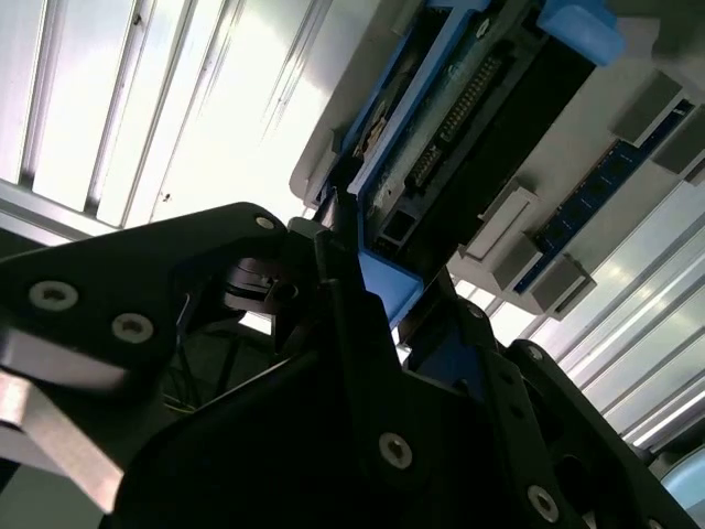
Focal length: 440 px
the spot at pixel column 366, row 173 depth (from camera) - 149 millimeters
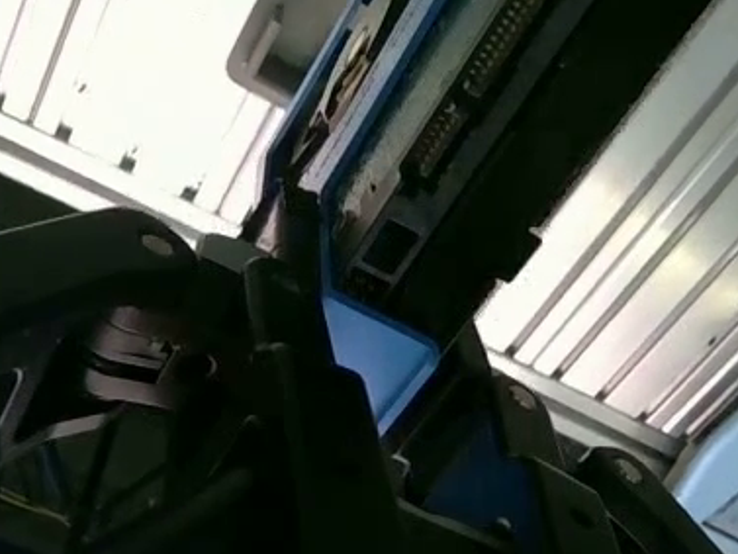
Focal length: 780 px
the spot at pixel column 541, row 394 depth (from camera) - 556 millimeters
